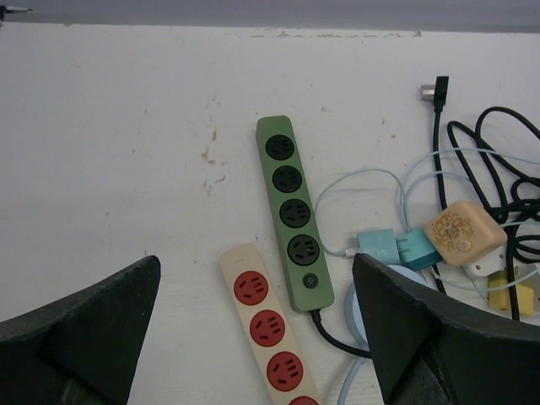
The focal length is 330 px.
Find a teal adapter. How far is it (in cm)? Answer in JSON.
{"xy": [393, 248], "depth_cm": 37.7}
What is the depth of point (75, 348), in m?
0.083
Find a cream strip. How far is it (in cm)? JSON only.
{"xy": [268, 325], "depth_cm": 34.1}
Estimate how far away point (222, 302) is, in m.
0.373
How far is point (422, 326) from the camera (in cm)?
8.3
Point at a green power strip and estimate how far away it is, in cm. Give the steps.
Pixel: (292, 209)
Edge pixels: (273, 116), (314, 308)
Size in the image = √((314 - 273)² + (308 - 116)²) = 196 px
Physical size ≈ 24.4 cm
Distance = focal length × physical size / size in the image = 330 × 24.4 / 196 = 41.1 cm
